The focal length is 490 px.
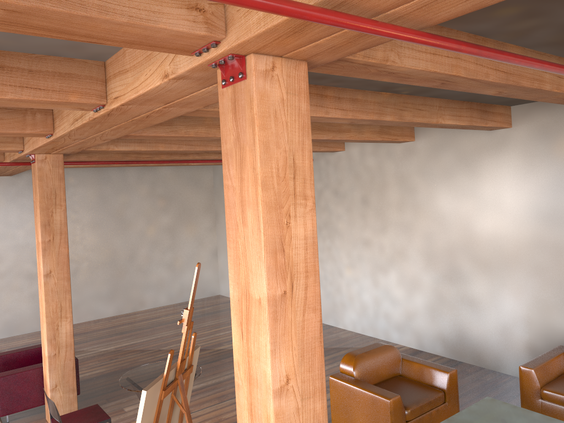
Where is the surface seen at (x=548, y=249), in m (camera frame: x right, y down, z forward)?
(3.15, 0.71, 5.76)

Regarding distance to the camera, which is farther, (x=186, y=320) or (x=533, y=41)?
(x=533, y=41)

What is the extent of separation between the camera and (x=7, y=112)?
4026 millimetres

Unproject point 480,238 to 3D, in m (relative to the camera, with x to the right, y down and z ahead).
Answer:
(2.62, 0.65, 6.45)

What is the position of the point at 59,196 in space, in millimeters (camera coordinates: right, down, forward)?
(-2555, 85, 5609)

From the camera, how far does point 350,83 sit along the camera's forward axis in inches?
163

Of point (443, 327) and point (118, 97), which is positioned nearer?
point (118, 97)

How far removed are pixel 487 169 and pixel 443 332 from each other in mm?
2418

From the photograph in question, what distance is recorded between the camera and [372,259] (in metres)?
8.00

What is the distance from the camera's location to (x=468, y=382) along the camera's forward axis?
6.05 meters

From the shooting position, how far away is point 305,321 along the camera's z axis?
6.81ft

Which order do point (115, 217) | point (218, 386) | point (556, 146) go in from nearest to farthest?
point (556, 146) < point (218, 386) < point (115, 217)

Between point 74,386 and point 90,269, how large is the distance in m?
4.96

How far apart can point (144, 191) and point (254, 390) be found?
951 cm

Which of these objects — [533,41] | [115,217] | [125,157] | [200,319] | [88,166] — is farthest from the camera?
[115,217]

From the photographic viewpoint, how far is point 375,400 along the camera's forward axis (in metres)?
4.56

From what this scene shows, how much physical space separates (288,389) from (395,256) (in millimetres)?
5868

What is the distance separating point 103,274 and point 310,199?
938 cm

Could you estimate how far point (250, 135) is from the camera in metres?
1.99

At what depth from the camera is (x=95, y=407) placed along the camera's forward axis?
14.0ft

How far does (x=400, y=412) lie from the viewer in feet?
14.7

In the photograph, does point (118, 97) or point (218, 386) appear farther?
point (218, 386)

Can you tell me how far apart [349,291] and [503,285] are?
2.84 meters
